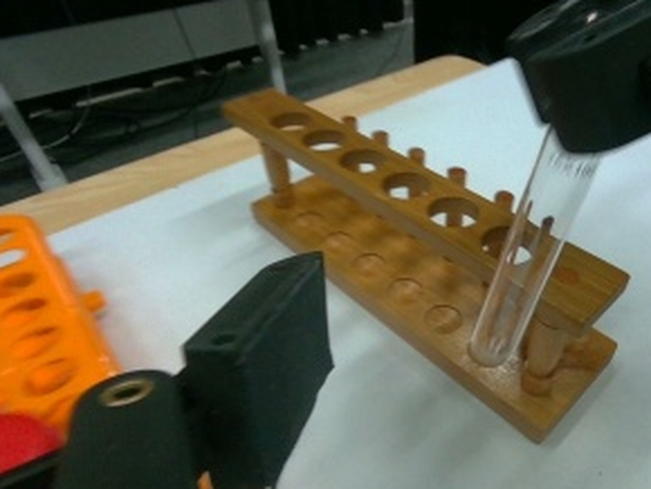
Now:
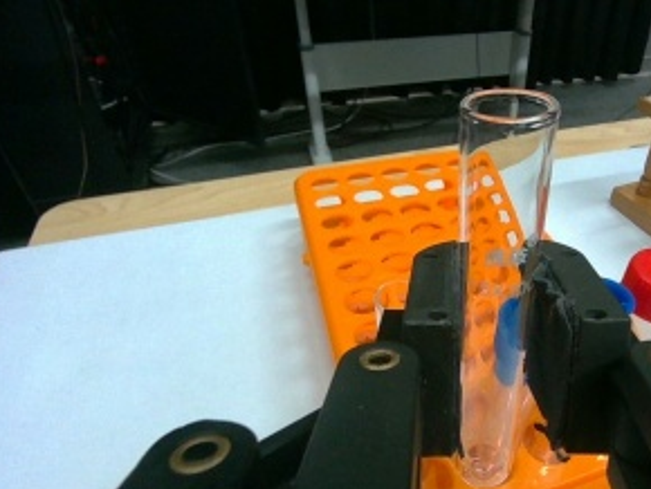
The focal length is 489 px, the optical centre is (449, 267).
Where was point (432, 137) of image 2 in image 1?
[192, 129]
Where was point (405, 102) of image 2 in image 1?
[151, 92]
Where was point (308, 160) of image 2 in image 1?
[34, 187]
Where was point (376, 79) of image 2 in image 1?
[91, 75]
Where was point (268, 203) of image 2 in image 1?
out of view
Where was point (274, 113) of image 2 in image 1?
out of view
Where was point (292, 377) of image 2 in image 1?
out of view
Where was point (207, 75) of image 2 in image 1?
out of view
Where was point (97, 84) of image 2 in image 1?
out of view
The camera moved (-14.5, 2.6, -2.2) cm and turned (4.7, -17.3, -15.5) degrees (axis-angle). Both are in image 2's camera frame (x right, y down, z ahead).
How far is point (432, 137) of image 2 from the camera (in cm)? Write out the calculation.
In image 1: (192, 129)
Lens distortion: small
With the camera's turn undone = (192, 129) rotated by (-4.7, 17.3, 15.5) degrees = (395, 144)
Shift in x = 395 − 432 = -37 px
Pixels from centre = 395 − 449 = -54 px
Depth = (focal length × move right − pixels from centre × move ahead) ÷ shift = (489 × (-14.5) − (-54) × (-2.2)) ÷ (-37) = (-7090.5 − 118.8) ÷ (-37) = -7209.3 ÷ (-37) = 194.8 cm
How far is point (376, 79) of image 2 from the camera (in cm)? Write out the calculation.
In image 1: (91, 75)
Lens distortion: small
With the camera's turn undone = (91, 75) rotated by (-4.7, 17.3, 15.5) degrees = (333, 86)
Shift in x = 333 − 376 = -43 px
Pixels from centre = 333 − 449 = -116 px
Depth = (focal length × move right − pixels from centre × move ahead) ÷ shift = (489 × (-14.5) − (-116) × (-2.2)) ÷ (-43) = (-7090.5 − 255.2) ÷ (-43) = -7345.7 ÷ (-43) = 170.8 cm
